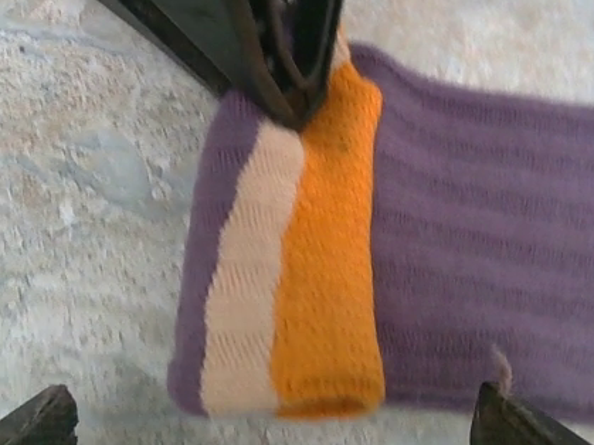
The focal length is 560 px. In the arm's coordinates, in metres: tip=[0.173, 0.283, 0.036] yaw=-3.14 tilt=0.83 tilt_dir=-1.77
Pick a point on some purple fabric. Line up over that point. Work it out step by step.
Purple fabric: at (515, 241)
Spot straight below the gripper: (267, 416)
Offset right in the picture ≈ 0.069 m
Offset up in the picture ≈ 0.043 m
Picture right, in the arm's axes = (cos(yaw), sin(yaw)) = (cos(-3.14), sin(-3.14)) = (-1.000, -0.002)
Picture up, in the arm's axes = (-sin(yaw), cos(yaw)) = (0.002, -1.000)
Move = offset right × picture right + offset up × picture up = 0.069 × (-1.000, -0.002) + 0.043 × (0.002, -1.000) = (-0.069, -0.043) m
Goal = tip + move = (0.173, 0.283) + (-0.069, -0.043) = (0.104, 0.240) m
Length of the move = √((-0.069)² + (-0.043)²) = 0.081 m
Lined up already (within 0.02 m)? 0.081 ≥ 0.02, so no
